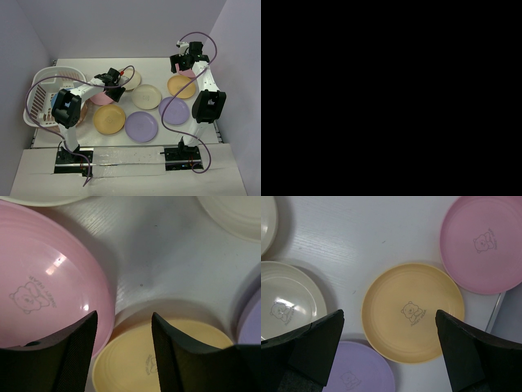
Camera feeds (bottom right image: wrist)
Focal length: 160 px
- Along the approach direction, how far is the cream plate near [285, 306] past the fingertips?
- 3.9 inches
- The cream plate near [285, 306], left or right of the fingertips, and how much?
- Left: 8.4 inches
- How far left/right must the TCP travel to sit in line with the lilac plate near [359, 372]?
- Left: 2.8 inches
